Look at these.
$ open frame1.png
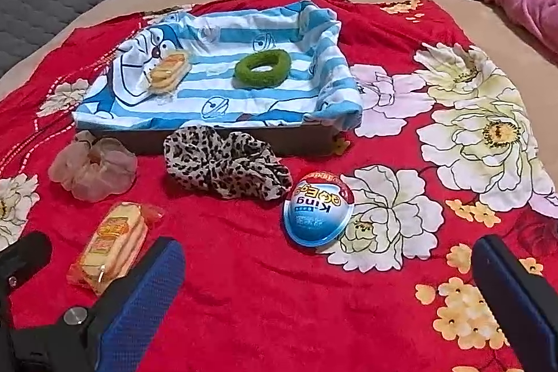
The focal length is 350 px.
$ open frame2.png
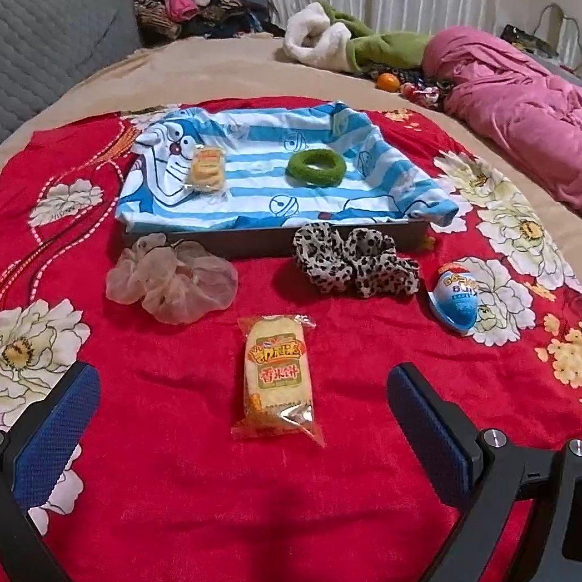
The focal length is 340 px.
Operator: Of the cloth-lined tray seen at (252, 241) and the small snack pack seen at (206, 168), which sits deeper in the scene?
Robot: small snack pack
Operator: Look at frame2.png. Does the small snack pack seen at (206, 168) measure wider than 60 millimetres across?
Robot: no
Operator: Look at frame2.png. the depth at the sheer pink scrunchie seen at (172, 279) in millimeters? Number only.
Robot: 255
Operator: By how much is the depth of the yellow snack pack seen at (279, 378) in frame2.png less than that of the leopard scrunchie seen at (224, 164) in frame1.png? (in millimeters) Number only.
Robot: 93
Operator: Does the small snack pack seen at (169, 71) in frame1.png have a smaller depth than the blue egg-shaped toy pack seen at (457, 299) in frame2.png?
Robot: no
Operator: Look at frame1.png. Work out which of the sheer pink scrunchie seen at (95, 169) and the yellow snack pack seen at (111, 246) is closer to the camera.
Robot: yellow snack pack
